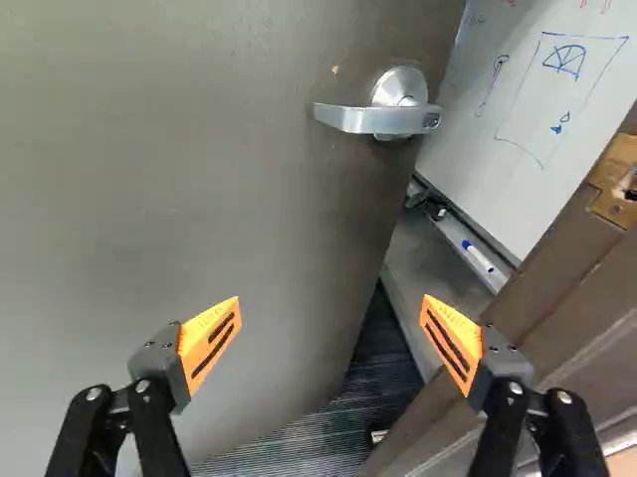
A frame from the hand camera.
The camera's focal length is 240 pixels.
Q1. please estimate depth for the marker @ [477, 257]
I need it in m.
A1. 0.65 m

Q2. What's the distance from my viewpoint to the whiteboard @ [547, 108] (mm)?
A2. 496 mm

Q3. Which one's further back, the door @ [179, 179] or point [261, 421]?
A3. point [261, 421]

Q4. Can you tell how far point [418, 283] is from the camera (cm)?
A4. 107 cm

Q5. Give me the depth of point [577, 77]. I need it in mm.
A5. 436 mm

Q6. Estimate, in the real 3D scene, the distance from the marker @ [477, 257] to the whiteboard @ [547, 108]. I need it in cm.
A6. 36 cm

